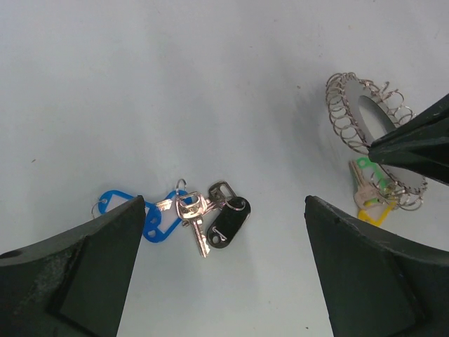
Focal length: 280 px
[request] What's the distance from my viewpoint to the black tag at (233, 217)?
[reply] 9 inches
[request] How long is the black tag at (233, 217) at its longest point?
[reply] 2 inches
